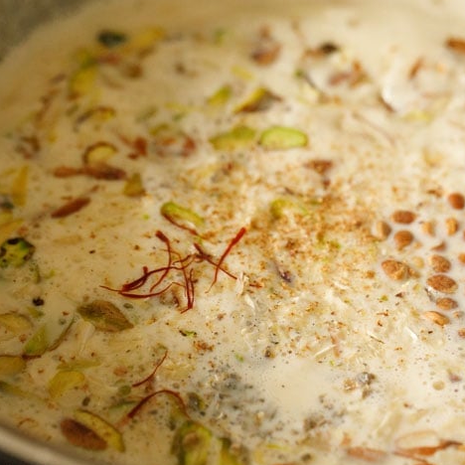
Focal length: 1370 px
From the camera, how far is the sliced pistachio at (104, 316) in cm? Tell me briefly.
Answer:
33.4 cm or so.
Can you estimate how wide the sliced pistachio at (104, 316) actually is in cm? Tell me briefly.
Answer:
About 0.7 cm, judging by the image.
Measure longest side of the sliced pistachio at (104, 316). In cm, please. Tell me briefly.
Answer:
Probably 1.4 cm.
